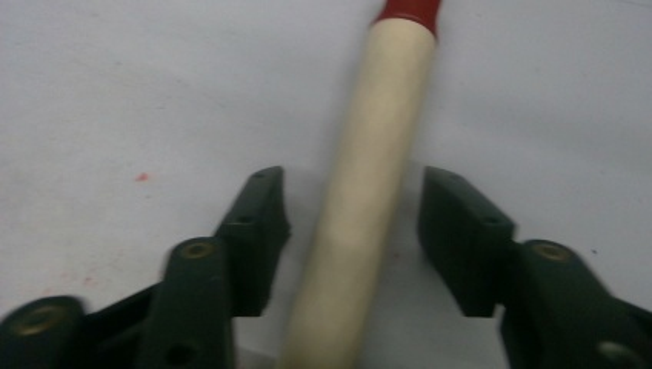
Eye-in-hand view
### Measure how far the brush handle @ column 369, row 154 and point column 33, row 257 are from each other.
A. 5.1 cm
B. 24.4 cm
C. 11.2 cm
C. 11.2 cm

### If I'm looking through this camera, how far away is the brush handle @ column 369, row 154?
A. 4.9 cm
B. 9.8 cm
B. 9.8 cm

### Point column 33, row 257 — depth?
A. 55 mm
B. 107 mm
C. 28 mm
B. 107 mm

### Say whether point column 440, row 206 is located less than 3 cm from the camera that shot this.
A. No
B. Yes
A. No

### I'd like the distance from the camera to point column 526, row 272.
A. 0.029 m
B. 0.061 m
B. 0.061 m

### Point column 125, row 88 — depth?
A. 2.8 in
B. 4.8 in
B. 4.8 in

